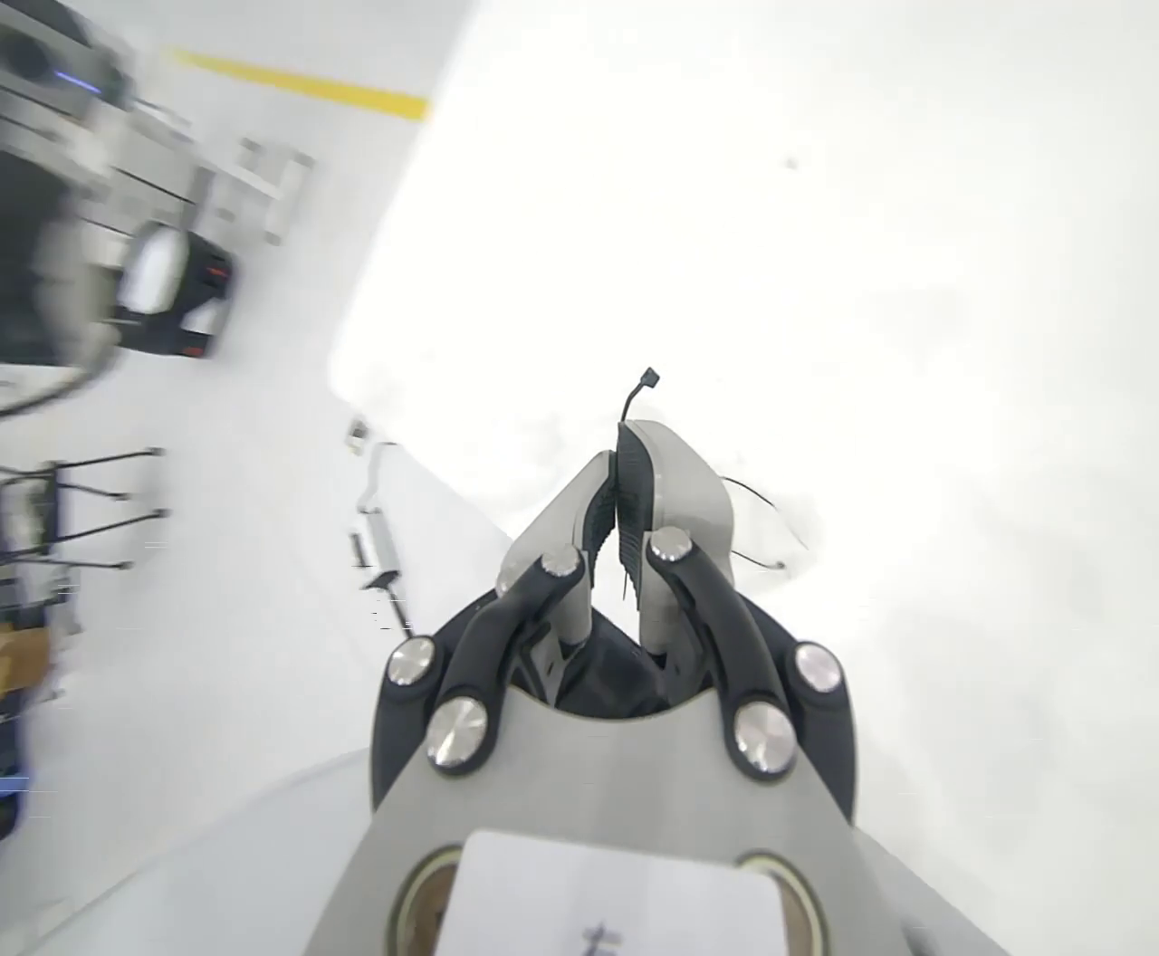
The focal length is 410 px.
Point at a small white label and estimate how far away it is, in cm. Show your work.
Pixel: (525, 894)
Edges: (452, 893), (779, 893)
Size in the image = 779 - 452 = 327 px
Physical size ≈ 3.8 cm
Depth = focal length * physical size / size in the image = 410 * 3.8 / 327 = 4.8 cm
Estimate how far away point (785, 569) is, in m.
0.302
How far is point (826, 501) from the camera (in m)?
0.294
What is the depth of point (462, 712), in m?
0.059
